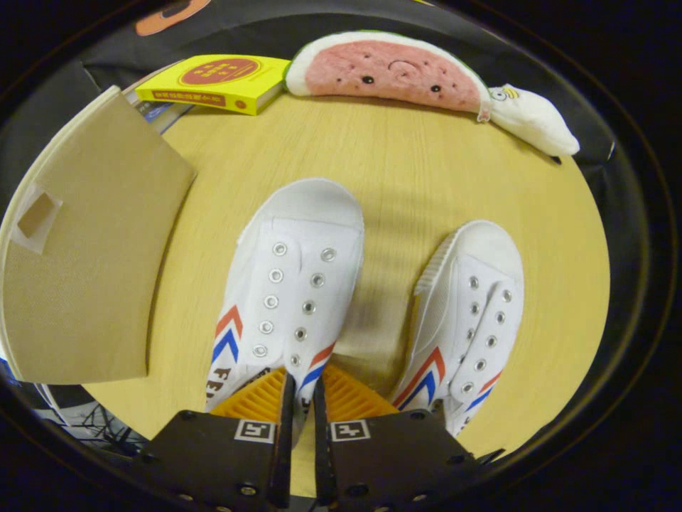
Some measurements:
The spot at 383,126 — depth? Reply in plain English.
Estimated at 23.1cm.
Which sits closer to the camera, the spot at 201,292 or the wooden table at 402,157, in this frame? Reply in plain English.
The spot at 201,292 is nearer.
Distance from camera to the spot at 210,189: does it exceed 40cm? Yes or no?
no
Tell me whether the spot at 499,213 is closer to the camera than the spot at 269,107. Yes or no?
yes
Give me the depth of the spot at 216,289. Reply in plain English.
About 16.1cm.
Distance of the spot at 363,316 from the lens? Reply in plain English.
Looks like 15.1cm.
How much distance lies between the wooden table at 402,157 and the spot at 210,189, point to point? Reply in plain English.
Roughly 20.2cm.
